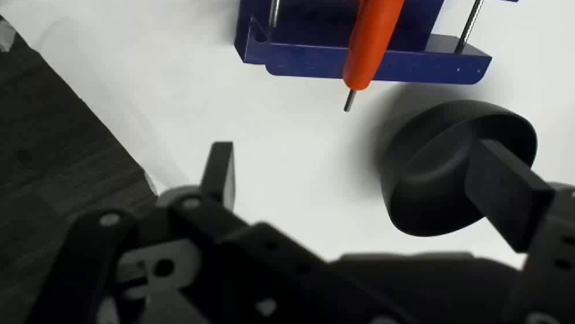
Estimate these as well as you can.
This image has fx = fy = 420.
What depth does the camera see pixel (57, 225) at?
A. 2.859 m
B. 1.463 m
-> B
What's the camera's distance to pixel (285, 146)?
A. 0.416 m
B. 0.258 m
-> A
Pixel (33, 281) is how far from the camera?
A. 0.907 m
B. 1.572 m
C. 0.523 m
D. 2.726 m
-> B
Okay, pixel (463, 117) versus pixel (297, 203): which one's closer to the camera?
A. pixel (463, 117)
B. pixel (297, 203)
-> A
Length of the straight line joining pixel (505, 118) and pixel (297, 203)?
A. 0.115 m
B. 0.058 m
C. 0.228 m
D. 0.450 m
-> C
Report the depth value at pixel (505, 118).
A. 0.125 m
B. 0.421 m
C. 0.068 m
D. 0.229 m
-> B
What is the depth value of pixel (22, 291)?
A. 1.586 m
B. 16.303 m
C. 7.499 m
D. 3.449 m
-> A
